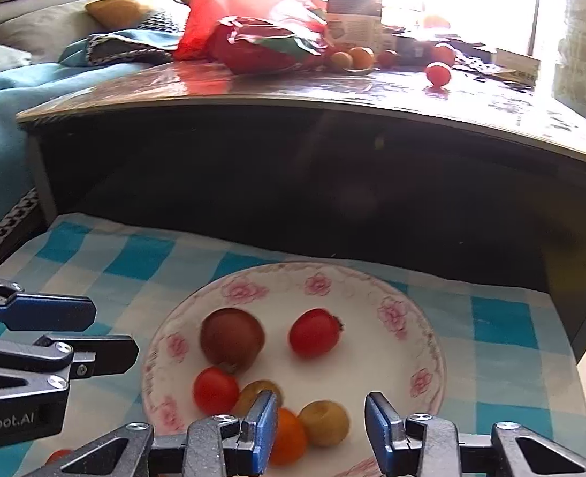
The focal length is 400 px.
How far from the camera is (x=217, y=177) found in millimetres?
348

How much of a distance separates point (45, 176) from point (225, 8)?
39.0cm

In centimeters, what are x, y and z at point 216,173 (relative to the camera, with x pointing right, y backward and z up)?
(-6.8, -34.5, 5.9)

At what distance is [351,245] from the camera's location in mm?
344

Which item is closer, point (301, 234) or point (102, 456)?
point (102, 456)

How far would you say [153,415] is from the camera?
0.192m

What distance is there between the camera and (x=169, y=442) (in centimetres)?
8.5

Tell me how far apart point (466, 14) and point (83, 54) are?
2317mm

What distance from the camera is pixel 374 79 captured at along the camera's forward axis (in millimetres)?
391

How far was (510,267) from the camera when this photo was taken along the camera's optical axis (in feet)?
1.006

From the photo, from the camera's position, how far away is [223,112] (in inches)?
12.01

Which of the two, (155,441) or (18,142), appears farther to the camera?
(18,142)

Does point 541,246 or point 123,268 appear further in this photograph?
point 123,268

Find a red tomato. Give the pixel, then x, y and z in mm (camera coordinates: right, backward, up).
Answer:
(438, 74), at (149, -379, 180)

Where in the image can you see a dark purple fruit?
[232,337]

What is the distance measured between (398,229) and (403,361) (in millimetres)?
124

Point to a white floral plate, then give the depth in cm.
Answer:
(403, 350), 24.0 cm

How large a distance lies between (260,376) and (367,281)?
4.00 inches

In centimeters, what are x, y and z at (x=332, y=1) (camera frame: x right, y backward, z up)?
(5.3, -54.8, 38.0)

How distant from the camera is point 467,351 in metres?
0.257
